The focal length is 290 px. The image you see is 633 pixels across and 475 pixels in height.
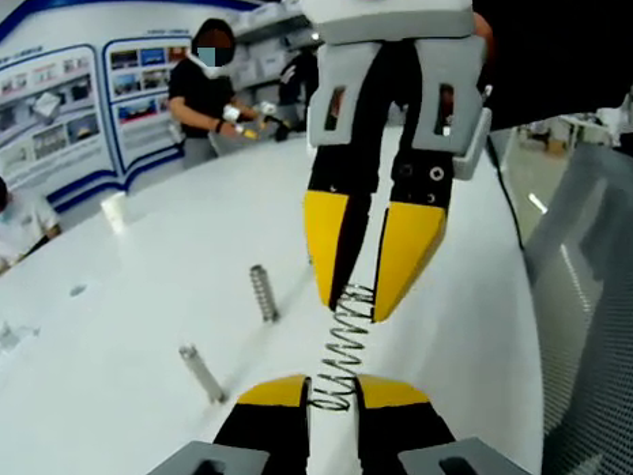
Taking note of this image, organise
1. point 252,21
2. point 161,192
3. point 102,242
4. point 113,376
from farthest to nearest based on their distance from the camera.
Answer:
point 252,21
point 161,192
point 102,242
point 113,376

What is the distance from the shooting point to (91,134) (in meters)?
1.553

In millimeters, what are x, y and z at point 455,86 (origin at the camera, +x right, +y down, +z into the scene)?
(56, -61, 95)

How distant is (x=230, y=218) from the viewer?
527 mm

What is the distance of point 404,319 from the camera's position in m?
0.242

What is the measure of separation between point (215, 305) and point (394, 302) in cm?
24.5

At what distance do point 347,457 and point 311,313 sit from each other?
0.146 m

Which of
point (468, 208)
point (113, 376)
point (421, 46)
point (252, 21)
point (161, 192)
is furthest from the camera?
point (252, 21)

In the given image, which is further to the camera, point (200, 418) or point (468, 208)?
point (468, 208)

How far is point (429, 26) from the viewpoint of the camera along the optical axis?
0.092 metres

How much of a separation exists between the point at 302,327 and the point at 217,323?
0.294ft

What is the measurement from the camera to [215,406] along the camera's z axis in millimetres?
182

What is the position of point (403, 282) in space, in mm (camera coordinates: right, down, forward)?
(31, 16, 98)

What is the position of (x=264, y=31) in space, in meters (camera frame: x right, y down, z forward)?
(-0.533, -2.051, 2.321)

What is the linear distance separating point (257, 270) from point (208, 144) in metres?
1.390

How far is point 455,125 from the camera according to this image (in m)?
0.094

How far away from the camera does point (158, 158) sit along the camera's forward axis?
84.90 inches

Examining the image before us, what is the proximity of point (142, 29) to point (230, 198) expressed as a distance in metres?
2.324

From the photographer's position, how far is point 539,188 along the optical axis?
2053 millimetres

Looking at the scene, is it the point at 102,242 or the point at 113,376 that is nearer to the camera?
the point at 113,376

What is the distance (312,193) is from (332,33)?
0.081 m

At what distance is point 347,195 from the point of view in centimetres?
11.2

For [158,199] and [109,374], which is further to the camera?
[158,199]
